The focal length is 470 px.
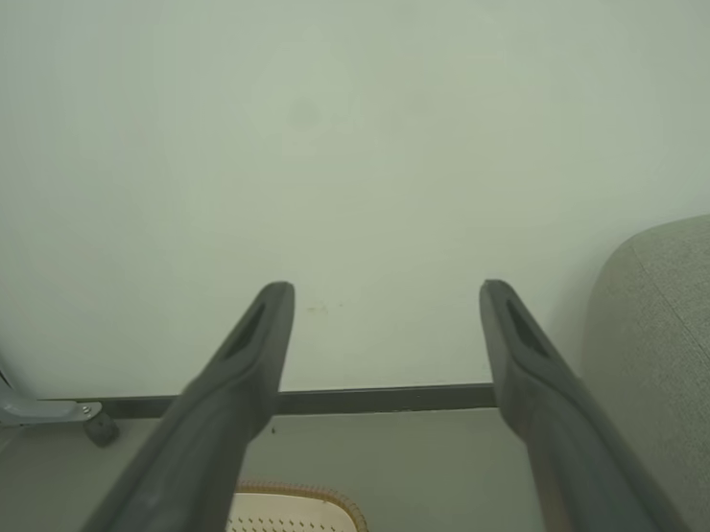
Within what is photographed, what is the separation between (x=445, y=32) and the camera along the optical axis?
48.2cm

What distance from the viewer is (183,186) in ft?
2.097

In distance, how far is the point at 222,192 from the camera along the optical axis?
630 millimetres

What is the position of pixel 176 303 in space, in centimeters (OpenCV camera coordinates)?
(-26.7, 5.7, 73.5)

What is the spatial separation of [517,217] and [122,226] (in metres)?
0.540

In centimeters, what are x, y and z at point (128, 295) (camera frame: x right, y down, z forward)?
(-34.3, 4.6, 74.8)

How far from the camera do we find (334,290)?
0.663 m

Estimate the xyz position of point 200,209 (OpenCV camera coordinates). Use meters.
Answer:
(-0.204, -0.075, 0.650)

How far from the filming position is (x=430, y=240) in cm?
59.3

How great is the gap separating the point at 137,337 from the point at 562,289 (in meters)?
0.658

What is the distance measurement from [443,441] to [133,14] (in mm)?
667

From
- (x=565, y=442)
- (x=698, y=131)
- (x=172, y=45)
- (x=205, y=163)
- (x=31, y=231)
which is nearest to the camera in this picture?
(x=565, y=442)

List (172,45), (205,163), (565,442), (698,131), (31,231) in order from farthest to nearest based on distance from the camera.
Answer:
(31,231) > (205,163) > (172,45) > (698,131) > (565,442)

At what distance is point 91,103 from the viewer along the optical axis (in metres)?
0.615

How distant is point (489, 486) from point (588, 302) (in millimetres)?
271

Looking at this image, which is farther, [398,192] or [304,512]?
[398,192]

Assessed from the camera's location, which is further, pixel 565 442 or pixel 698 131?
pixel 698 131

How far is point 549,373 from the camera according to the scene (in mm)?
78

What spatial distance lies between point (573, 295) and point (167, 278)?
1.887 ft

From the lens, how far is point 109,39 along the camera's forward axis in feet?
1.879

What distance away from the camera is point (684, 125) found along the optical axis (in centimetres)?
45.9

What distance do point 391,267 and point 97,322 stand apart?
49.8 centimetres
